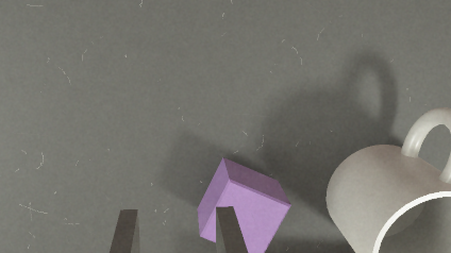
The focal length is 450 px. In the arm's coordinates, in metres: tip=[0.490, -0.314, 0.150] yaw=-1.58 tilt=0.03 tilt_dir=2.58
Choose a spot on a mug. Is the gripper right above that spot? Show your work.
Mug: at (430, 234)
Going straight down, the gripper lands at: (177, 117)
Error right in the image ~ 0.167 m
Error up in the image ~ -0.079 m
Image right, in the arm's axes = (cos(yaw), sin(yaw)) = (cos(-1.58), sin(-1.58)) = (-0.009, -1.000)
Image up, in the arm's axes = (-sin(yaw), cos(yaw)) = (1.000, -0.009)
Move = error right * image right + error up * image up = 0.167 * (-0.009, -1.000) + (-0.079) * (1.000, -0.009) = (-0.081, -0.166) m
Target = tip + move = (0.490, -0.314) + (-0.081, -0.166) = (0.409, -0.480) m
Length of the move = sqrt((-0.081)**2 + (-0.166)**2) = 0.185 m
Lined up (within 0.02 m)? 0.185 >= 0.02, so no
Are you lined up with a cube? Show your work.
Cube: at (249, 203)
Going straight down, the gripper lands at: (177, 117)
Error right in the image ~ 0.042 m
Error up in the image ~ -0.045 m
Image right, in the arm's axes = (cos(yaw), sin(yaw)) = (cos(-1.58), sin(-1.58)) = (-0.009, -1.000)
Image up, in the arm's axes = (-sin(yaw), cos(yaw)) = (1.000, -0.009)
Move = error right * image right + error up * image up = 0.042 * (-0.009, -1.000) + (-0.045) * (1.000, -0.009) = (-0.045, -0.042) m
Target = tip + move = (0.490, -0.314) + (-0.045, -0.042) = (0.445, -0.356) m
Length of the move = sqrt((-0.045)**2 + (-0.042)**2) = 0.062 m
Lined up (within 0.02 m)? 0.062 >= 0.02, so no
